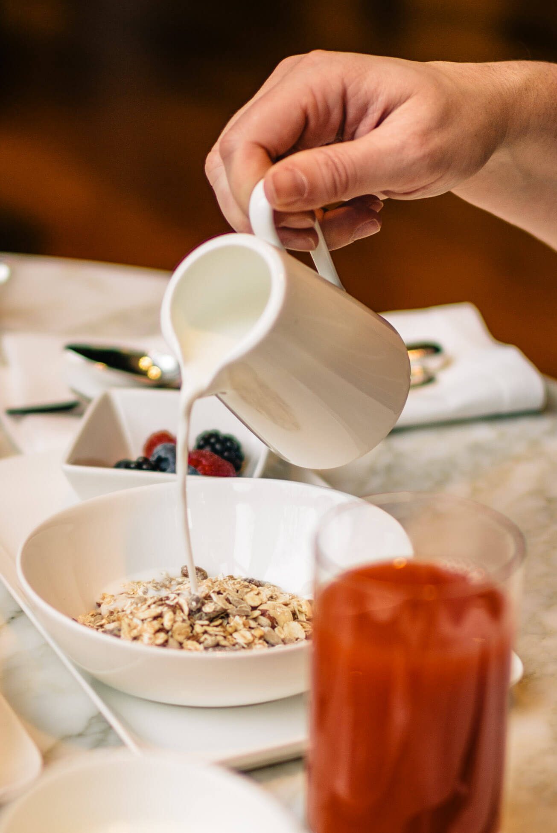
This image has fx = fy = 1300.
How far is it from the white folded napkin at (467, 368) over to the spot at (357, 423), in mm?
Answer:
255
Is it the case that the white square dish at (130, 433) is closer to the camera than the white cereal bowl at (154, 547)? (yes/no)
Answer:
no
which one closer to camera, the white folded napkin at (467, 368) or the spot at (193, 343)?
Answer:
spot at (193, 343)
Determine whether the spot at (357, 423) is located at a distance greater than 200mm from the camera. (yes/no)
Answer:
yes
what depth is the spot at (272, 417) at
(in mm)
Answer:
479
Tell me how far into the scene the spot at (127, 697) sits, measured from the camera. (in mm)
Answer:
462
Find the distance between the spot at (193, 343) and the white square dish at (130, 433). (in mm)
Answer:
191
